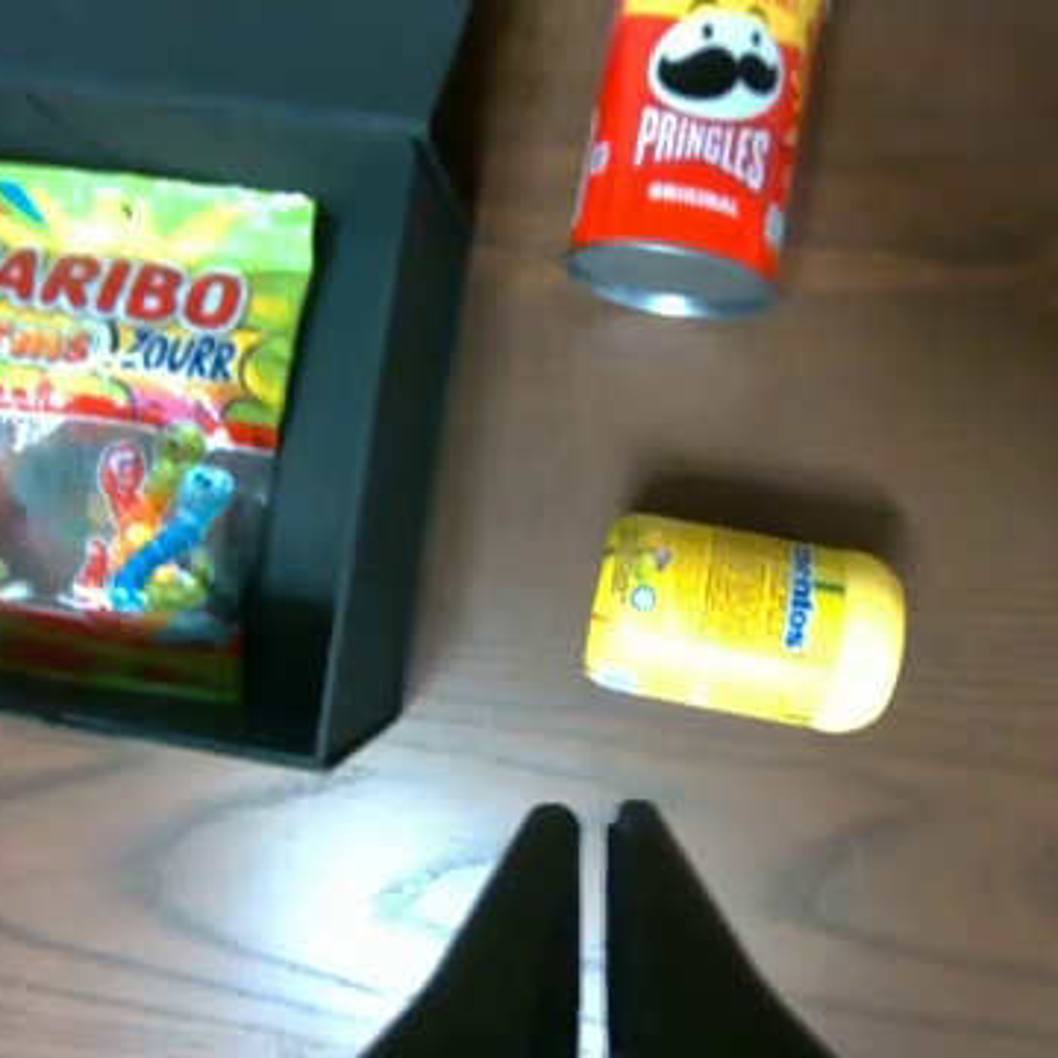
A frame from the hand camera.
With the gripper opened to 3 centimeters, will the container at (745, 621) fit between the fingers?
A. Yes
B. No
B. No
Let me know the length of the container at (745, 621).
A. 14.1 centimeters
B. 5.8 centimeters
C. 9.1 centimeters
C. 9.1 centimeters
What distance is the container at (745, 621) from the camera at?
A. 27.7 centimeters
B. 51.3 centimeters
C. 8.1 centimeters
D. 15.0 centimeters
A. 27.7 centimeters
